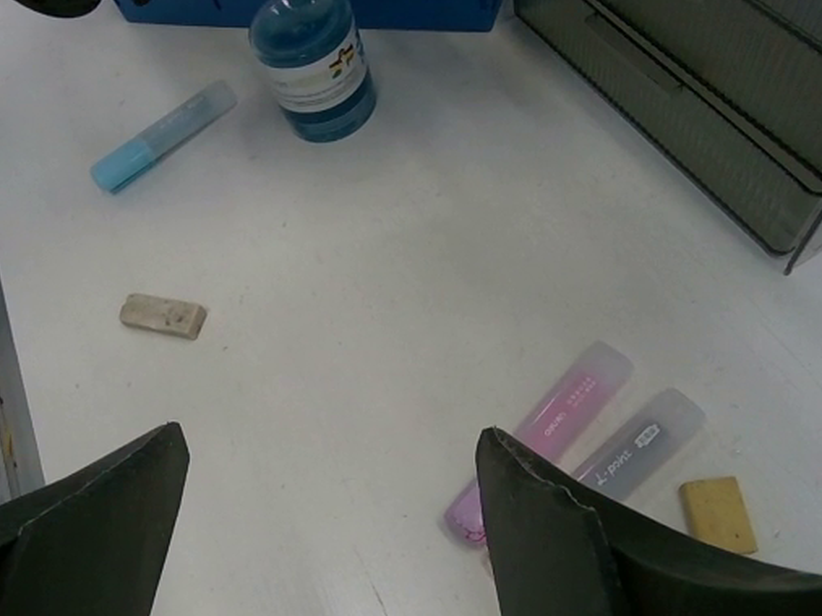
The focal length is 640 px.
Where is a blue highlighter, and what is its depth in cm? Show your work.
Location: (120, 167)
Edges: (98, 183), (233, 91)
Apparent span = √((233 − 98)² + (183 − 91)²) = 163 px
Physical span ≈ 11.7 cm
Distance from the camera = focal length × physical span / apparent span = 640 × 11.7 / 163 = 45.9 cm
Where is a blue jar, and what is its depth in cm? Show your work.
Location: (303, 38)
Edges: (270, 83), (360, 41)
Apparent span = √((360 − 270)² + (83 − 41)²) = 99 px
Physical span ≈ 5.9 cm
Distance from the camera = focal length × physical span / apparent span = 640 × 5.9 / 99 = 38.1 cm
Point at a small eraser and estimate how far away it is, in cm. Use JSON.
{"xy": [164, 315], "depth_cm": 39.1}
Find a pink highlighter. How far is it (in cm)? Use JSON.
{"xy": [600, 372], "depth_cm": 31.0}
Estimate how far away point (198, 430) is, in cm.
36.6
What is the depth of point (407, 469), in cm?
32.5
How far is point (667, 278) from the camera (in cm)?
32.8
